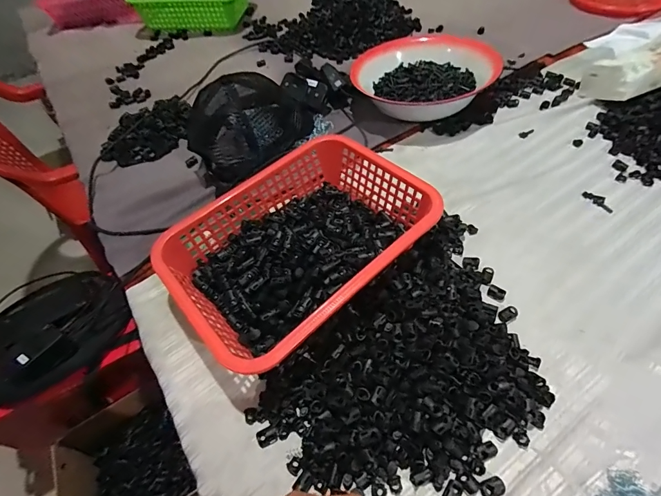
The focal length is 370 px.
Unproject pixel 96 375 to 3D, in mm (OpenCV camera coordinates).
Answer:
(-407, 221, 638)

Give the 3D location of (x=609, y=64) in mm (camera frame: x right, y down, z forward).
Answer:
(467, -308, 614)

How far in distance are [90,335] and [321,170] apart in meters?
0.510

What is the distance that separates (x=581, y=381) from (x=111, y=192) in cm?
67.2

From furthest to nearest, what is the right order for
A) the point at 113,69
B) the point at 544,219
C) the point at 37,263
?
the point at 37,263, the point at 113,69, the point at 544,219

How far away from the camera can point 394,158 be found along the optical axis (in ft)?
1.957

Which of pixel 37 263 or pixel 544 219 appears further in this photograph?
pixel 37 263

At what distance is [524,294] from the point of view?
0.440 meters

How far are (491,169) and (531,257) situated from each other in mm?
166

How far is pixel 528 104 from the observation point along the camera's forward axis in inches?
25.94

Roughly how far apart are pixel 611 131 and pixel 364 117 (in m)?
0.400

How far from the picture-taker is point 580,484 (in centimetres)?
32.1

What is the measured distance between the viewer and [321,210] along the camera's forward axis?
50.4 cm

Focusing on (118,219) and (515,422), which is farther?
(118,219)

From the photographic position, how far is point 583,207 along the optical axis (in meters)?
0.514

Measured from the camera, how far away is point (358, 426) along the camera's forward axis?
1.126 feet

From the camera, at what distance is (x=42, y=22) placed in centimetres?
104.0

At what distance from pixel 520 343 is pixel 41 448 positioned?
0.838 m

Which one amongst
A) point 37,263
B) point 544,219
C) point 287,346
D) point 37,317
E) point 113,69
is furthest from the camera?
point 37,263

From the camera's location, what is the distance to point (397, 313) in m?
0.394

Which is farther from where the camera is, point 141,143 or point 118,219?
point 141,143

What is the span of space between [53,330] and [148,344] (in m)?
0.359

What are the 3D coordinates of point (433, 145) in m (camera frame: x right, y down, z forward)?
(0.173, -0.172, 0.613)
